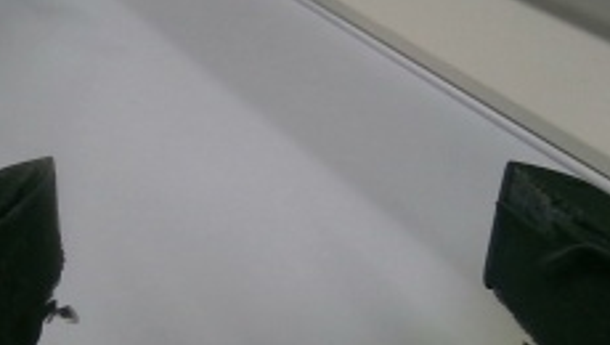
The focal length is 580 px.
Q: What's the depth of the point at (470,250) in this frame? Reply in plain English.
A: Around 23.2 centimeters.
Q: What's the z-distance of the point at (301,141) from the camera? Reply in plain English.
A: The point at (301,141) sits about 26.4 centimeters away.
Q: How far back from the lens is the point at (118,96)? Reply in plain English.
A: Around 27.2 centimeters.
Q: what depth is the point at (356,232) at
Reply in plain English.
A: Maybe 23.2 centimeters.
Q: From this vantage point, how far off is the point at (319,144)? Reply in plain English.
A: Roughly 26.3 centimeters from the viewpoint.
